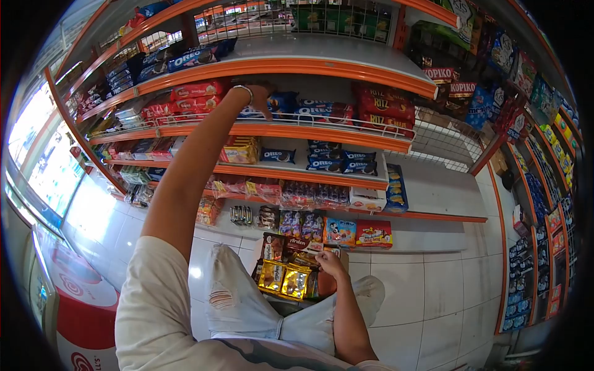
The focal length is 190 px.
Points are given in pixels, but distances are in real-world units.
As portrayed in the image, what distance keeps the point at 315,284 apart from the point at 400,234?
598 mm

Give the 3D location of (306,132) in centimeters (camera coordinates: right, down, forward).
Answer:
(2.7, -16.3, 51.5)

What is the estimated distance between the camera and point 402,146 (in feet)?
1.620

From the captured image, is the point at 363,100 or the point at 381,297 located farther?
the point at 381,297

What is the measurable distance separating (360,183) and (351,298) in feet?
1.315

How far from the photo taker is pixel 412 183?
902 millimetres

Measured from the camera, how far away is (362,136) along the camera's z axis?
50.1 centimetres

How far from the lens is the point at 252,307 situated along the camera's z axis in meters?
0.460

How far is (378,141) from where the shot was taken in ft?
1.643

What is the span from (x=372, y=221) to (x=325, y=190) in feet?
1.314

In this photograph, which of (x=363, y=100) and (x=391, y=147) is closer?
(x=363, y=100)

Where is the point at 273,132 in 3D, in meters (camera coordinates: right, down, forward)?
(-0.066, -0.164, 0.518)

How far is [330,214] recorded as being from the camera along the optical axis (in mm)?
1063

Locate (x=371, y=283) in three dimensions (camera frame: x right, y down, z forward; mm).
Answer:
(256, 319, 559)

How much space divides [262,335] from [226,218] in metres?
0.791

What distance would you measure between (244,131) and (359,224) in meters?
0.778

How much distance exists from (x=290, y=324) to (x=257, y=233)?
621 millimetres

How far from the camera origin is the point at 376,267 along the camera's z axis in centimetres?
101.3

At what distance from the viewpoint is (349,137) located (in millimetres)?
512

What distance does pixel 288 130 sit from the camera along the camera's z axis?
20.22 inches
